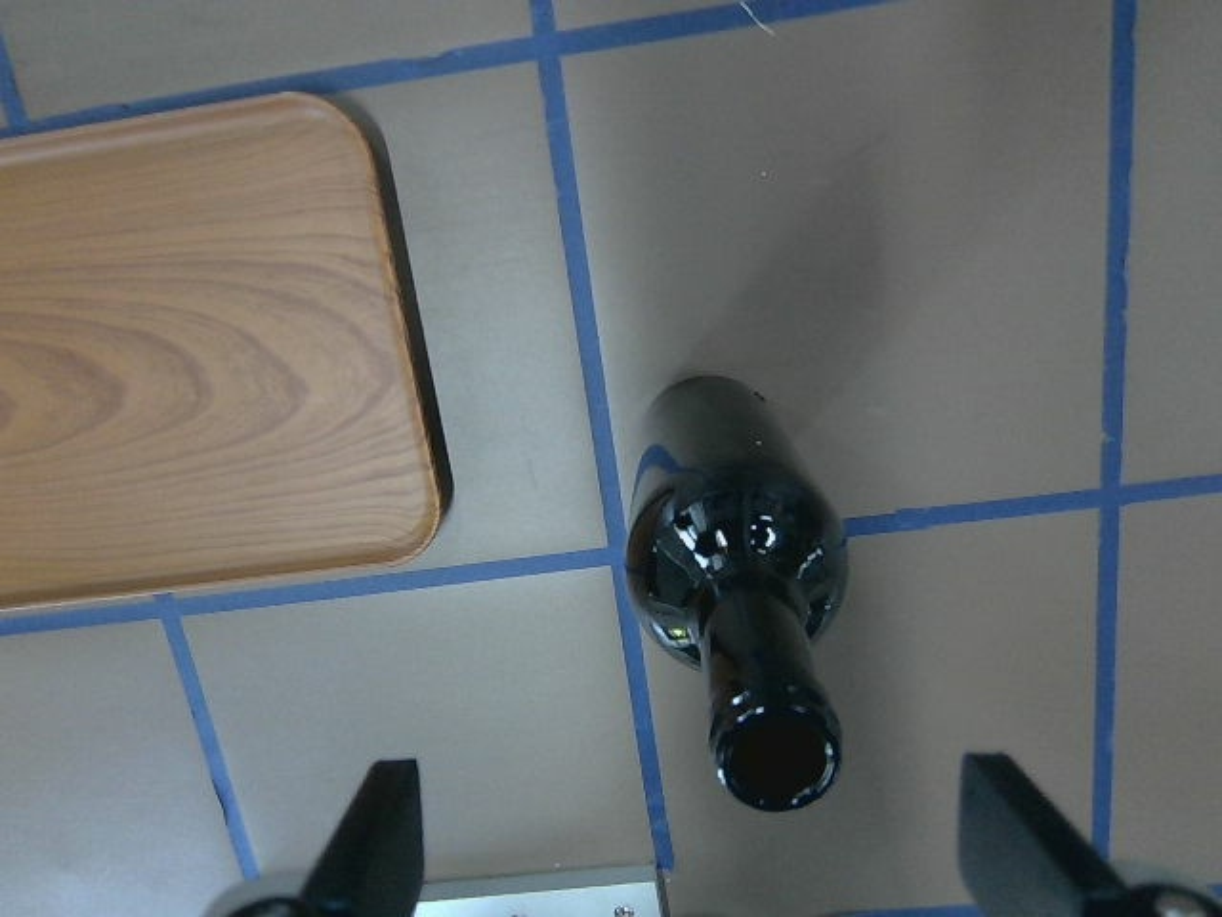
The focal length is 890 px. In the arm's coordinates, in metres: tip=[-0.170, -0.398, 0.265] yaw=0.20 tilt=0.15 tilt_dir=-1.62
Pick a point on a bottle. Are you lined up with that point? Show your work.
Bottle: at (736, 543)
Spot straight below the gripper: (672, 554)
Gap right in the picture ≈ 0.018 m
Gap up in the picture ≈ 0.004 m
Picture right, in the arm's axes = (cos(yaw), sin(yaw)) = (cos(0.20), sin(0.20)) = (0.980, 0.199)
Picture up, in the arm's axes = (-sin(yaw), cos(yaw)) = (-0.199, 0.980)
Move = gap right · picture right + gap up · picture up = 0.018 · (0.980, 0.199) + 0.004 · (-0.199, 0.980) = (0.017, 0.008) m
Target = tip + move = (-0.170, -0.398) + (0.017, 0.008) = (-0.153, -0.390) m
Distance to move = √(0.017² + 0.008²) = 0.019 m
Lined up (within 0.02 m)? 0.019 < 0.02, so yes
